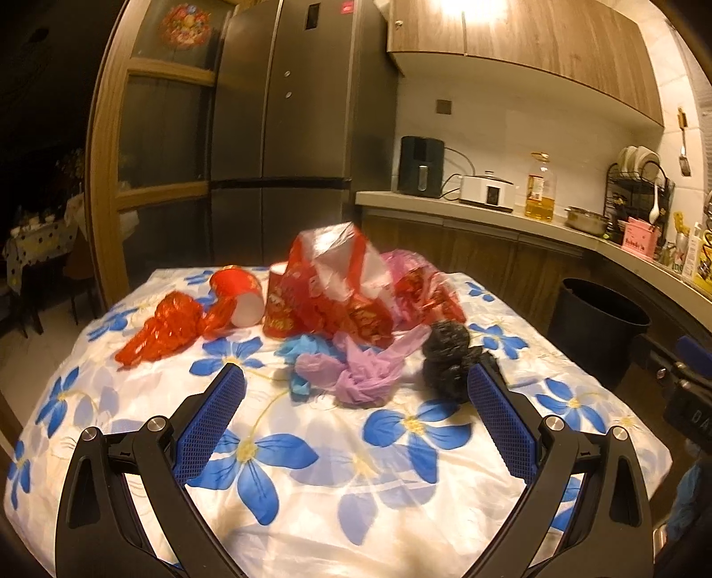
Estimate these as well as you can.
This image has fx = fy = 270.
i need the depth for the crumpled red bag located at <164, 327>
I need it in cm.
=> 24.5
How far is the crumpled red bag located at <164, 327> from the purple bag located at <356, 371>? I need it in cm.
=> 21.0
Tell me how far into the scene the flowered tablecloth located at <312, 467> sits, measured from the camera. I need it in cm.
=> 16.8
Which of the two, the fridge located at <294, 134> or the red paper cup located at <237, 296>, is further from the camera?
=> fridge
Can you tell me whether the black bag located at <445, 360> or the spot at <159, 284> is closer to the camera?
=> black bag located at <445, 360>
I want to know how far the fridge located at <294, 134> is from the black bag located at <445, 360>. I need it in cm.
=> 96.3
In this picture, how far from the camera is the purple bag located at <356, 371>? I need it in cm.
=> 23.5
